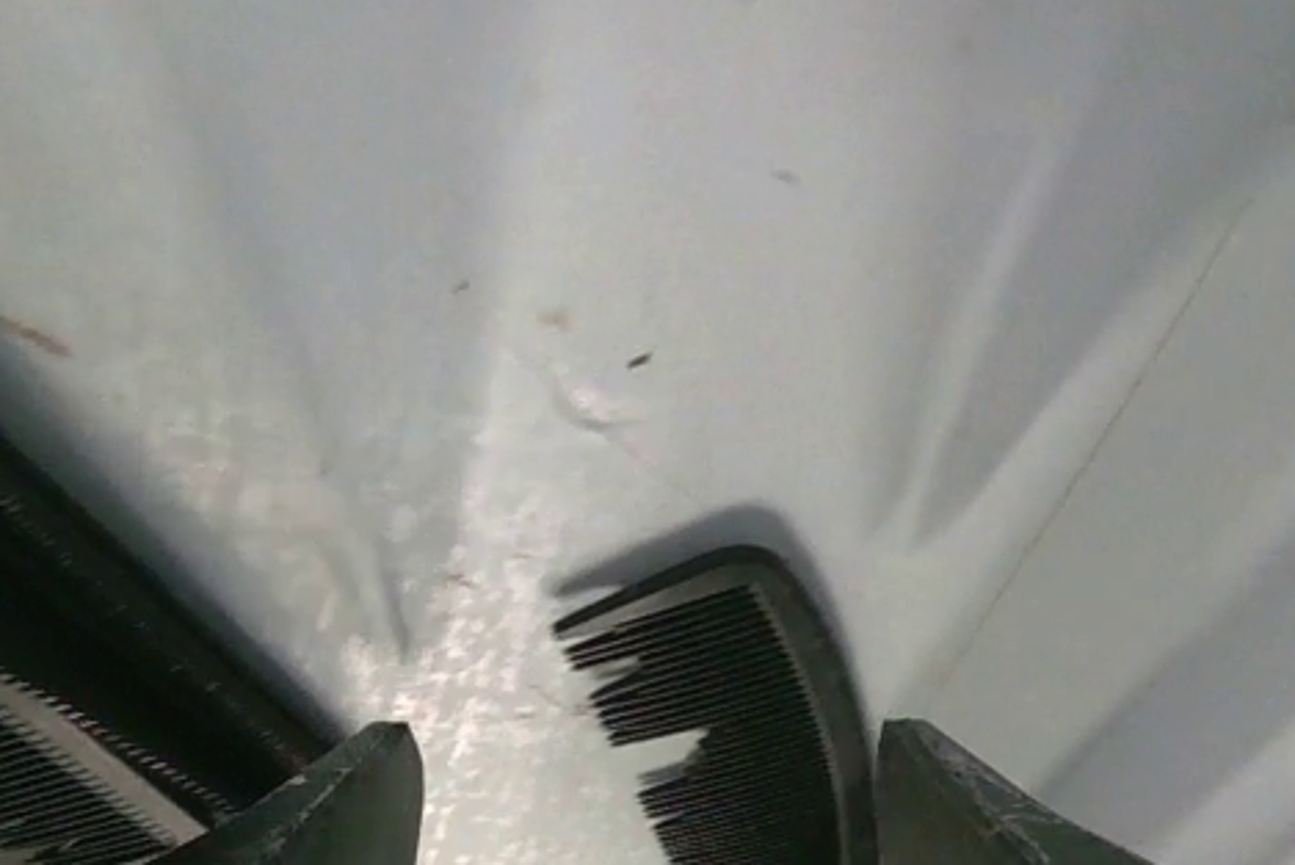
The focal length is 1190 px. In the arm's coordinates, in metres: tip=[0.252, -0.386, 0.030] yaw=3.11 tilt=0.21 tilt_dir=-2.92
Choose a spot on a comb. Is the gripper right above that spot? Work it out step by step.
Comb: at (708, 648)
Spot straight below the gripper: (619, 659)
Error right in the image: about 0.012 m
Error up in the image: about 0.000 m
Image right, in the arm's axes = (cos(yaw), sin(yaw)) = (cos(3.11), sin(3.11)) = (-1.000, 0.032)
Image up, in the arm's axes = (-sin(yaw), cos(yaw)) = (-0.032, -1.000)
Move = error right * image right + error up * image up = 0.012 * (-1.000, 0.032) + 0.000 * (-0.032, -1.000) = (-0.012, 0.000) m
New position = tip + move = (0.252, -0.386) + (-0.012, 0.000) = (0.240, -0.386) m
Distance to move = sqrt((-0.012)^2 + 0.000^2) = 0.012 m
Lined up (within 0.02 m)? 0.012 < 0.02, so yes
